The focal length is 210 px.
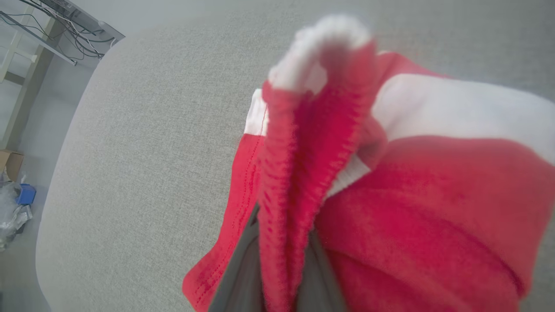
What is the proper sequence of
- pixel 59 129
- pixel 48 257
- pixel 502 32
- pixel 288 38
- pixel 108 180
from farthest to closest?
pixel 59 129, pixel 48 257, pixel 108 180, pixel 288 38, pixel 502 32

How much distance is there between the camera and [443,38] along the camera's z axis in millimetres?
118

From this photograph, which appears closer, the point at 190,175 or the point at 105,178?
the point at 190,175

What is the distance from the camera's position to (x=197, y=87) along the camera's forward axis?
20.5 centimetres

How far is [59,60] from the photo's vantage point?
1.360 meters

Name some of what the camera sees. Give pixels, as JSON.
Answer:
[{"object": "garment", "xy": [303, 173]}]

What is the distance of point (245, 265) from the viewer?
6.4 centimetres

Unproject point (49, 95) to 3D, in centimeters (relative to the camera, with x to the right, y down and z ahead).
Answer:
(-150.5, -51.7, 133.8)

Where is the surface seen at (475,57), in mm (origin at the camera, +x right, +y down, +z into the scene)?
(104, -61, 108)

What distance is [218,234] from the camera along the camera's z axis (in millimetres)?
149

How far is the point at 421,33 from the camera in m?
0.124

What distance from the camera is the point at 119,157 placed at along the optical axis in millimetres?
240

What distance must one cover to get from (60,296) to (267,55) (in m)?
0.383

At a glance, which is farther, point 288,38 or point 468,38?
point 288,38

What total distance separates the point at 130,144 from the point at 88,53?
1.488 meters

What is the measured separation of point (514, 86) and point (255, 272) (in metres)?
0.144

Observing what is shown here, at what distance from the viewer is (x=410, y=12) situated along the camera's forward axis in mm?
132

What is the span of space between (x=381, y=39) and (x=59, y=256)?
1.437 feet
